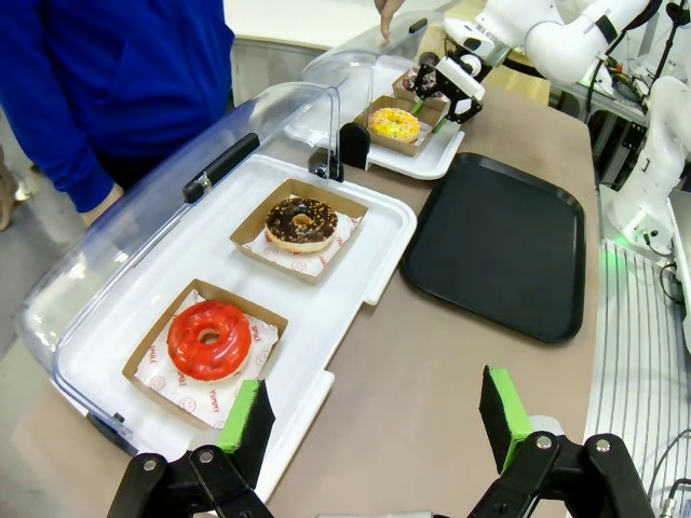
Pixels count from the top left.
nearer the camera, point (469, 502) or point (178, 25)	point (469, 502)
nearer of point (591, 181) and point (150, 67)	point (150, 67)
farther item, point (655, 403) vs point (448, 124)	point (448, 124)
